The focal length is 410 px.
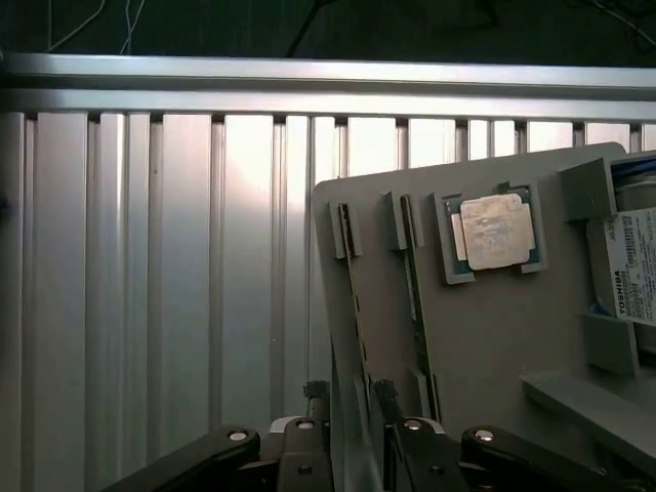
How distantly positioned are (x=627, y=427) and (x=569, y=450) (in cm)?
9.0

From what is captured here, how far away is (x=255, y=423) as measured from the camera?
259 millimetres

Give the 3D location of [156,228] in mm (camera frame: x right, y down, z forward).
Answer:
(-111, -15, 262)

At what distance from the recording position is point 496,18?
1.123 meters

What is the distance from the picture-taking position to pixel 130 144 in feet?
0.855

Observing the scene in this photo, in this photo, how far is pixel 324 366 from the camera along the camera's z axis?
26.0 centimetres

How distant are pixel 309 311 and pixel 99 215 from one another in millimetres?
149

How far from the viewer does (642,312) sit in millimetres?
216

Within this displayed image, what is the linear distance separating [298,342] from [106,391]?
12.7 centimetres

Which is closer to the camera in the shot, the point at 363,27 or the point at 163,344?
the point at 163,344

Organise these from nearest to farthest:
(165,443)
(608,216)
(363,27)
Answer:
(608,216), (165,443), (363,27)

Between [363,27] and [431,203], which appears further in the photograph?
[363,27]

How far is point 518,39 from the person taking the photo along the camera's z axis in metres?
1.123

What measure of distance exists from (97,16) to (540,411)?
1.348 m

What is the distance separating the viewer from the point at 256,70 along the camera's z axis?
0.856 feet

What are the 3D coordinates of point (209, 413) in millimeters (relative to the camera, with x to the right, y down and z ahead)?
(-75, 104, 258)

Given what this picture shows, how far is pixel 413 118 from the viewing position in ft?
0.877

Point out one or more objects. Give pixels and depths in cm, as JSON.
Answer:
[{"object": "ram", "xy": [353, 298], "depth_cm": 25.1}, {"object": "hard drive", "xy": [640, 195], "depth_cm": 20.8}]
